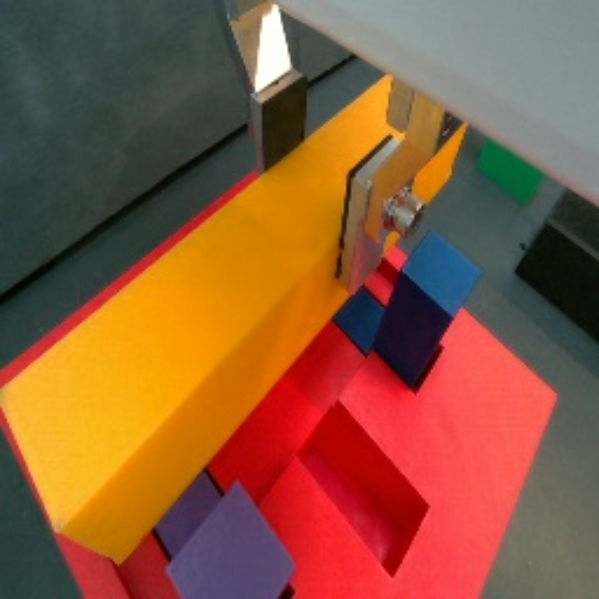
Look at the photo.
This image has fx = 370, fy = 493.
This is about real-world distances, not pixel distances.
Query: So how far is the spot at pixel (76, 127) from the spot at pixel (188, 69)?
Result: ~4.3 inches
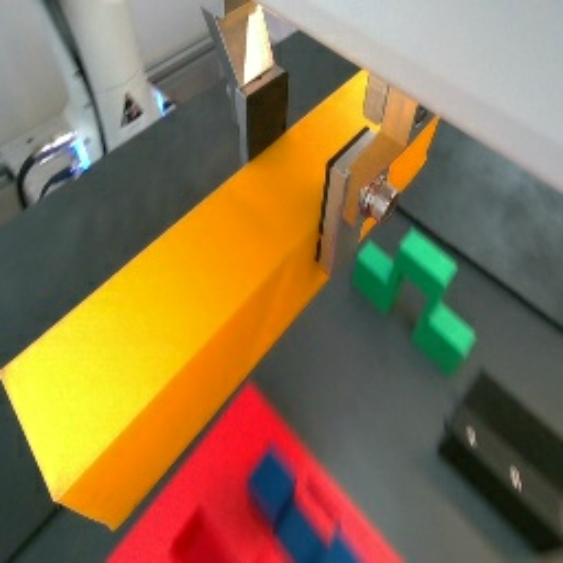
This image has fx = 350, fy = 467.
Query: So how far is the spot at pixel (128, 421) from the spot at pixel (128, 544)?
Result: ~10.0 inches
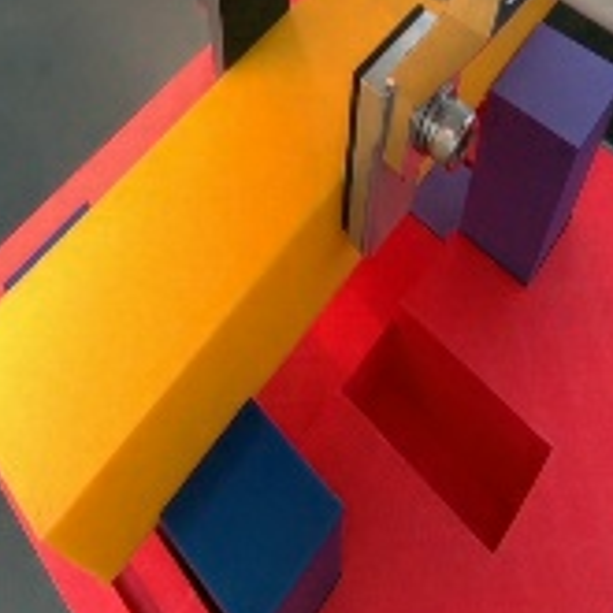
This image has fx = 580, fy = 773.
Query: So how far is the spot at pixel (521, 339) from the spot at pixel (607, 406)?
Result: ~1.2 inches
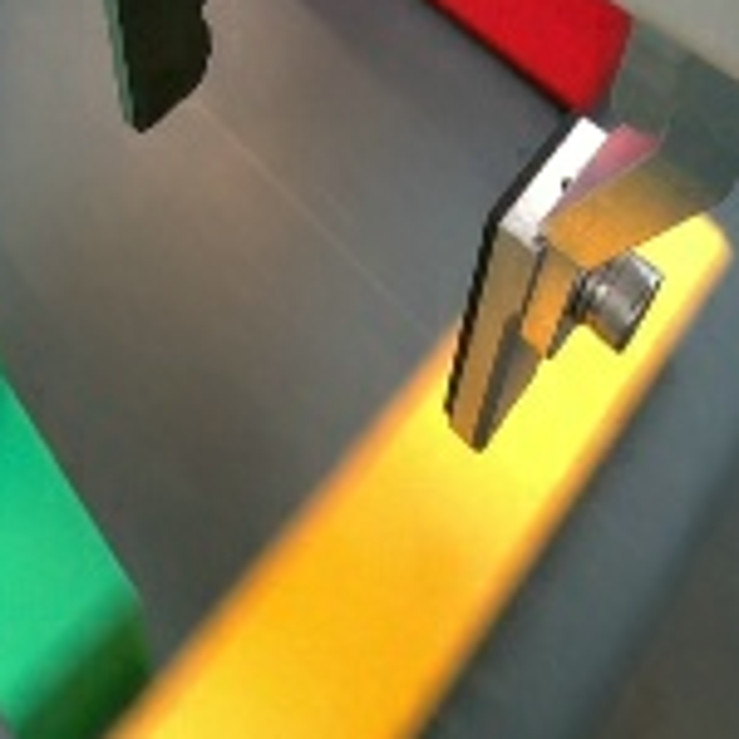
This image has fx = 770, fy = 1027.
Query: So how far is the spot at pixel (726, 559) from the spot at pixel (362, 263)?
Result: ~4.7 inches
